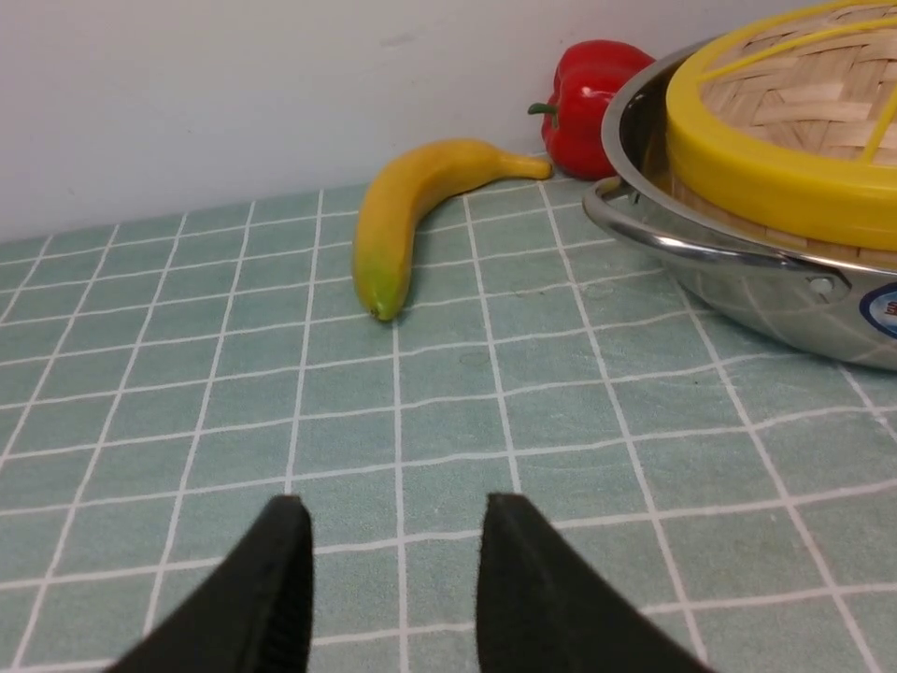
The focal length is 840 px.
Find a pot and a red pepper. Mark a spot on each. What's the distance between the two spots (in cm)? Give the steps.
Pot: pixel (878, 316), depth ~ 30.8 cm
Red pepper: pixel (600, 64), depth ~ 48.2 cm
Gap in the image plane ~ 16.0 cm
Depth gap = 48.2 - 30.8 = 17.4 cm
Straight-line distance = sqrt(gap in the image plane**2 + depth gap**2) = sqrt(16.0**2 + 17.4**2) = 23.6 cm
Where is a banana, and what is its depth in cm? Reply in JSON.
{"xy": [454, 164], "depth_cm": 50.6}
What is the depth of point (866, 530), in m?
0.289
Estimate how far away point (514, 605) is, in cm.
9.5
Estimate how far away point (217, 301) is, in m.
0.466
